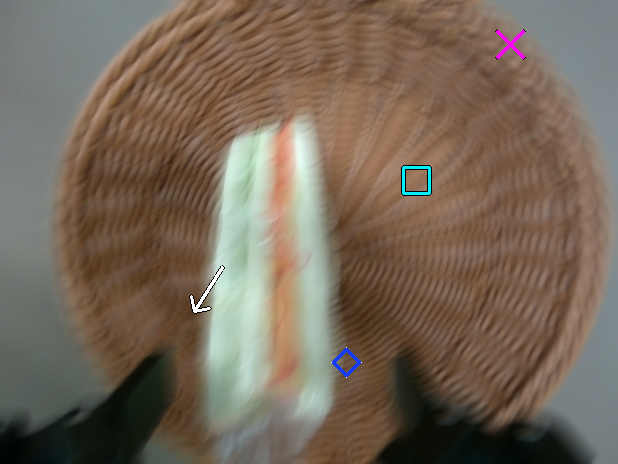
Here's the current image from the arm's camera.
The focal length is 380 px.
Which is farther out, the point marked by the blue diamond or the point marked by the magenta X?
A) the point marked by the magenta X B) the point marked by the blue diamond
B) the point marked by the blue diamond
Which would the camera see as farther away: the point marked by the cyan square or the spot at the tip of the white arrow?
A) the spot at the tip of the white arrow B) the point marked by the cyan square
A) the spot at the tip of the white arrow
